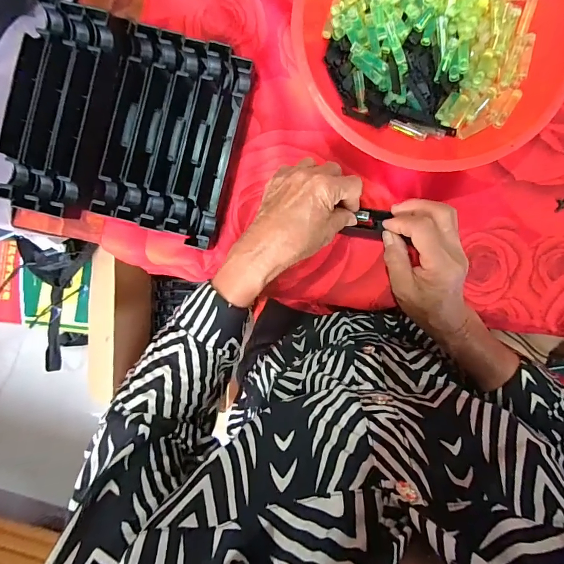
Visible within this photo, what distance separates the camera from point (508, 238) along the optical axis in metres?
0.386

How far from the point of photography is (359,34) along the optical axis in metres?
0.346

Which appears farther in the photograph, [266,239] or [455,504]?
[266,239]

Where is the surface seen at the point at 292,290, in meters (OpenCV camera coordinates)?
(0.013, 0.008, 0.409)

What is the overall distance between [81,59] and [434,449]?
434 millimetres

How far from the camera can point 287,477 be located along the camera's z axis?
0.776 feet

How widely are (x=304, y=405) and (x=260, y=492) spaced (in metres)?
0.064

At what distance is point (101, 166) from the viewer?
15.07 inches

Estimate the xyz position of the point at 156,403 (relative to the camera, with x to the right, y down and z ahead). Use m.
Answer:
(-0.098, 0.095, 0.321)

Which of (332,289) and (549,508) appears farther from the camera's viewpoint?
(332,289)

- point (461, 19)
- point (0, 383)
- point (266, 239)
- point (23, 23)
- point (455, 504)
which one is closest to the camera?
point (455, 504)

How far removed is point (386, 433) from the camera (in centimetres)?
24.9

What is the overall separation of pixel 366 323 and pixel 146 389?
0.782 feet

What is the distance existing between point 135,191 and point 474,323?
1.193ft

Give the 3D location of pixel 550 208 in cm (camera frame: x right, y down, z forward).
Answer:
(29.2, -8.0, 37.4)

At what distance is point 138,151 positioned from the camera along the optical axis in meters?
0.384

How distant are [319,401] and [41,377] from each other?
41.50 inches

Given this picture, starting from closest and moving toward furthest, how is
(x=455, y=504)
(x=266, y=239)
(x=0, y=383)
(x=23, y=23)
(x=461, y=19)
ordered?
(x=455, y=504)
(x=266, y=239)
(x=461, y=19)
(x=23, y=23)
(x=0, y=383)

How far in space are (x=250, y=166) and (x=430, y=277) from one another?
0.702 ft

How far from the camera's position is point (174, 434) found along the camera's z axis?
1.059 feet

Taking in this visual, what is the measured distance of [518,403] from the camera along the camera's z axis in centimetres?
33.5

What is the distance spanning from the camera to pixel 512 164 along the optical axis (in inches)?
14.56

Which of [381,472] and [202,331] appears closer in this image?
[381,472]
